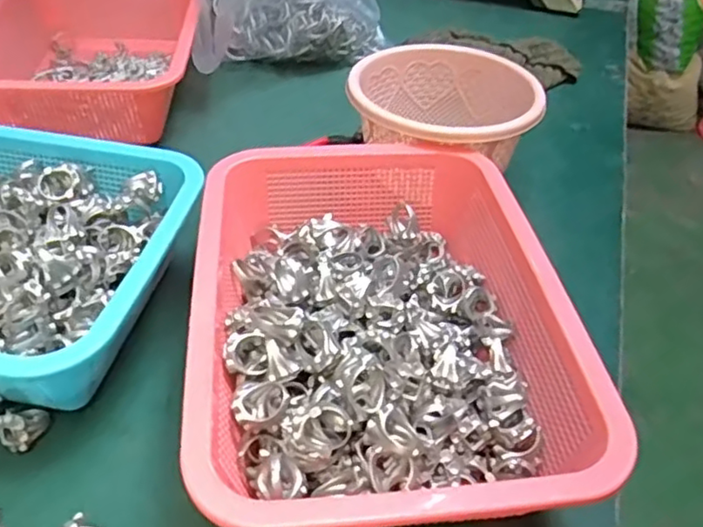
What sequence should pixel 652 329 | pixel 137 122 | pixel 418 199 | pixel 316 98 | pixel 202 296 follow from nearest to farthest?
pixel 202 296, pixel 418 199, pixel 137 122, pixel 316 98, pixel 652 329

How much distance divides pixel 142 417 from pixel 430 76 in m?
0.369

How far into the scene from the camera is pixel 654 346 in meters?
1.541

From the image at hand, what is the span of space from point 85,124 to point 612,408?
1.591 feet

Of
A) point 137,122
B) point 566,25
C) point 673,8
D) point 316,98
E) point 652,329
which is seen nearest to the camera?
point 137,122

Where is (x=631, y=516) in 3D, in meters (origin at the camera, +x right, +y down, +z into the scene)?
(0.472, 0.428, 1.076)

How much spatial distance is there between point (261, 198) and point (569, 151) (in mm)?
312

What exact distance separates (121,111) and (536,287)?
1.263ft

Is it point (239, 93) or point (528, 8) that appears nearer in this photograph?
point (239, 93)

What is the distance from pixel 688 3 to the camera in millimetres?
1843

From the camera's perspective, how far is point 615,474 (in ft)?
0.850

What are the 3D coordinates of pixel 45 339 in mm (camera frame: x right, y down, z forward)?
(-162, 40, 336)

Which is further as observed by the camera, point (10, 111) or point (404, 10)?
point (404, 10)

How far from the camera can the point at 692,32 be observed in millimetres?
1884

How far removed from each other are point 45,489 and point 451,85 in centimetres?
43.4

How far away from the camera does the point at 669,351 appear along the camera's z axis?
1530 millimetres

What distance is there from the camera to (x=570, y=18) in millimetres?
834

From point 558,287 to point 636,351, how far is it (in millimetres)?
1315

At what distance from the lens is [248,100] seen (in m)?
0.639

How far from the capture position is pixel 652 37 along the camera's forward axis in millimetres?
1946

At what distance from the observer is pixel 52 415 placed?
13.84 inches

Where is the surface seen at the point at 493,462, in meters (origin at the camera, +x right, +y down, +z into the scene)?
(0.072, 0.102, 0.324)
